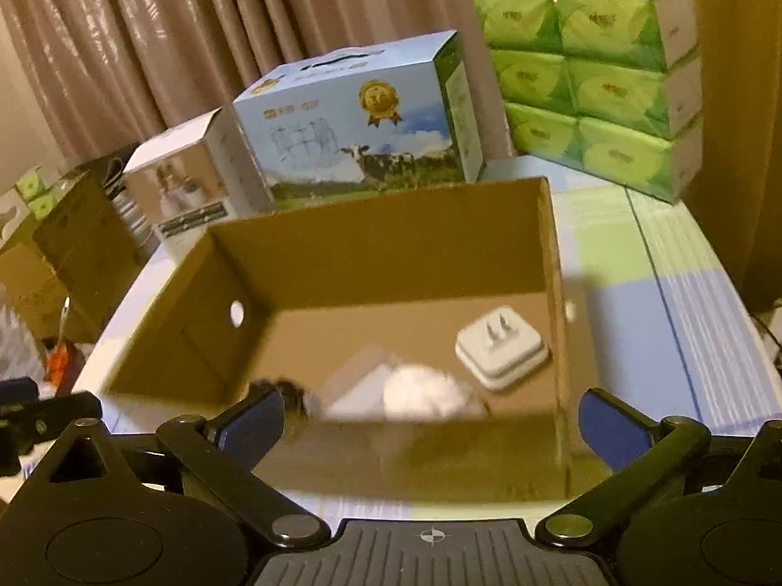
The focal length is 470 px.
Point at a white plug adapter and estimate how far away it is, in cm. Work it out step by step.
Pixel: (501, 351)
Edges: (470, 371), (530, 324)
Span in the image = √((530 - 470)² + (371 - 324)²) = 76 px
Real span ≈ 6.1 cm
Distance = focal length · real span / span in the image = 470 · 6.1 / 76 = 37.7 cm
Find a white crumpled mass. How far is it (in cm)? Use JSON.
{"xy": [427, 390], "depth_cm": 32.7}
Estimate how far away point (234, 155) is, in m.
0.593
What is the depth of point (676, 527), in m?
0.052
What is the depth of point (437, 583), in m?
0.047
